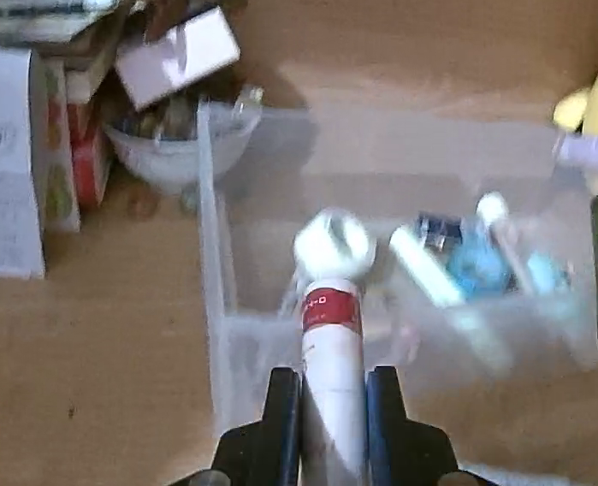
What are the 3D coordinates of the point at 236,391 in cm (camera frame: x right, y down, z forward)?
(-2.4, 5.5, 19.1)

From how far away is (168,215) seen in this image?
0.34 m

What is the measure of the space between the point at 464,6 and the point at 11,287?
382mm

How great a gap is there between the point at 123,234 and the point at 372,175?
0.529 feet

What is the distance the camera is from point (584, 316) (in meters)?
0.21

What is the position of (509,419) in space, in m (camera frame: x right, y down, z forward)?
(0.103, 0.087, 0.235)

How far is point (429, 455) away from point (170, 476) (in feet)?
0.49

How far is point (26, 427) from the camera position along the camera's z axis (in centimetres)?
20.4

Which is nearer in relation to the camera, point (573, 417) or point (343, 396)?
point (343, 396)

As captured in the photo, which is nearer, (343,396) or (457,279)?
(343,396)

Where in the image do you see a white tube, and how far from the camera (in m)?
(334, 384), 0.116 m

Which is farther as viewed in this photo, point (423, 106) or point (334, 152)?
point (423, 106)

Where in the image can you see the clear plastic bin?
[222, 247]

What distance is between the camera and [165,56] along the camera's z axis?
29.8 cm

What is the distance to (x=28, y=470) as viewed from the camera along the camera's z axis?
0.618 feet

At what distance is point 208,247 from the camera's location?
0.19 metres

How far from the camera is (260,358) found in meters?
0.18

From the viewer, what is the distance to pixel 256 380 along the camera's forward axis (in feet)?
0.62

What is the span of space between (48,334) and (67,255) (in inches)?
2.48
